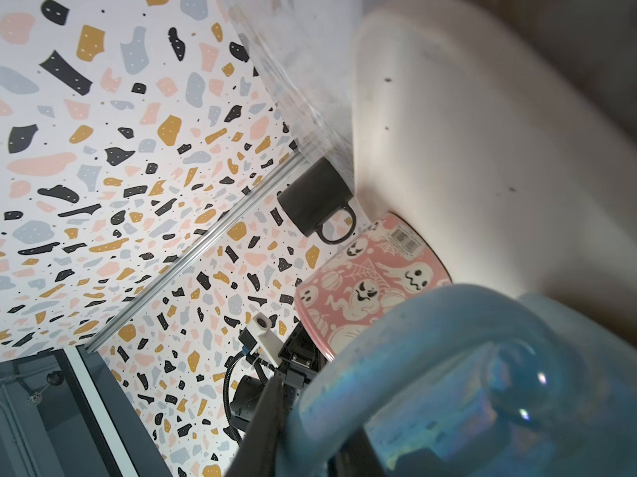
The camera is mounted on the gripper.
> Please compare point 314,429 and point 144,256 and say which is nearer to the camera.
point 314,429
> hey which is further back, point 104,282 or point 269,340
point 104,282
> How far does the camera sit from point 460,154 in cm? No need to be exact.
10 centimetres
> Could you estimate how far point 577,278 is from the camera in cm? No need to be exact.
9 centimetres
> So how far is point 307,321 from point 577,278 in cm? No need to be exact.
17 centimetres
> Checking: how far is point 307,321 from my camera right now in cm? No need to be exact.
22 centimetres
